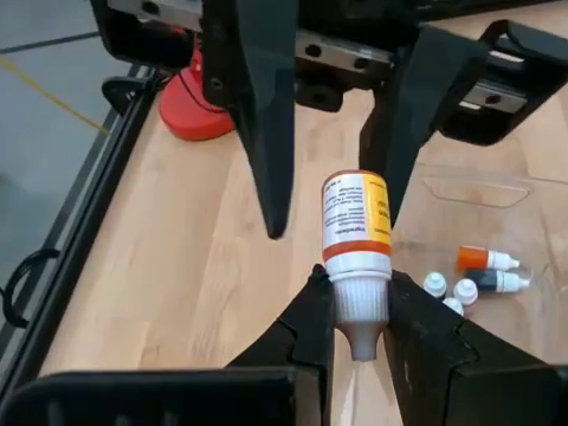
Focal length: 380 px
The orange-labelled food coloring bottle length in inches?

1.9in

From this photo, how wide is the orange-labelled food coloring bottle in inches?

0.7in

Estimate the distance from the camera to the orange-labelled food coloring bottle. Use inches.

3.9in

